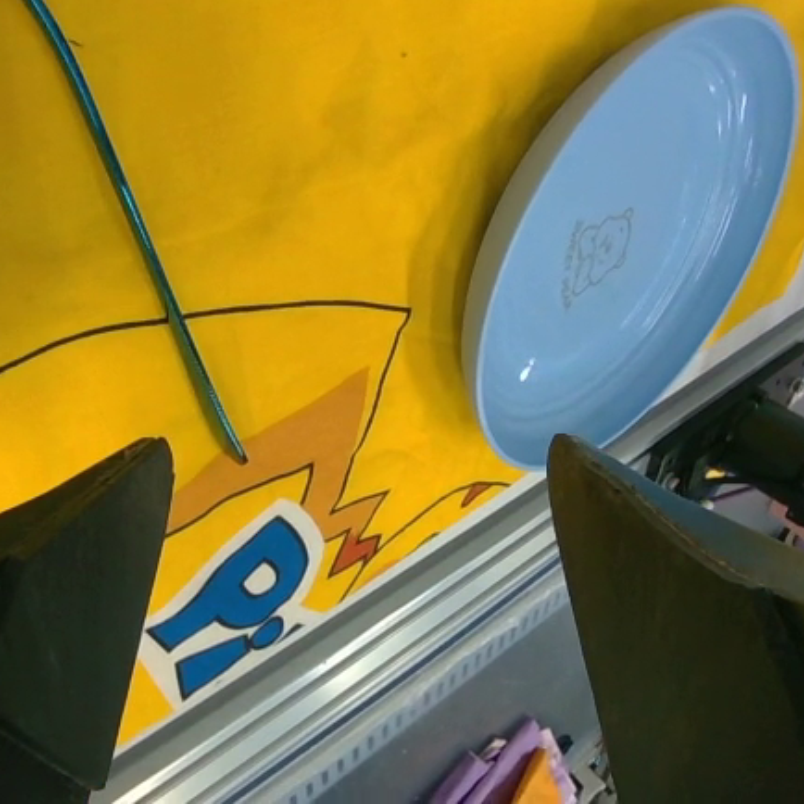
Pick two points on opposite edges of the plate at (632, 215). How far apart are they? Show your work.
Real span ≈ 18.5 cm
Opposite edges: (491, 446), (761, 14)
Span in the image = √((761 − 491)² + (446 − 14)²) = 509 px
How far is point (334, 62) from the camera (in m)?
0.190
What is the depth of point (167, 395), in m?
0.211
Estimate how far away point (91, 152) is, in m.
0.163
